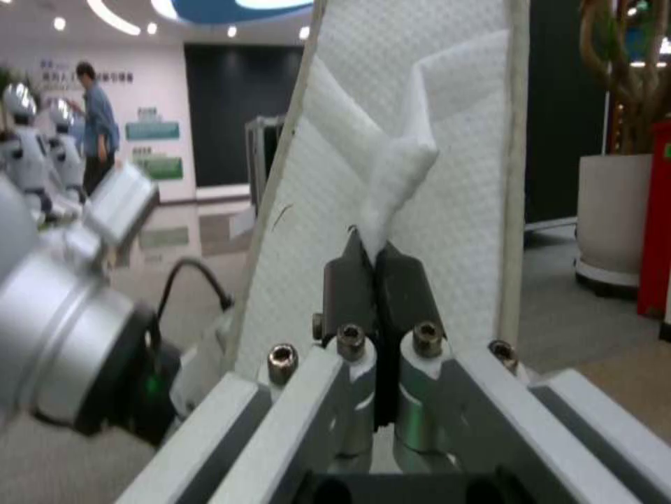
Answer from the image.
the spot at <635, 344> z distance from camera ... 1.067 metres
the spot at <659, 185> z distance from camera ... 1.255 metres
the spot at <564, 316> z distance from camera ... 1.287 metres
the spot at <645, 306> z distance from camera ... 1.253 metres
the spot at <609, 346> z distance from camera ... 1.083 metres
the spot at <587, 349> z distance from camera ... 1.075 metres
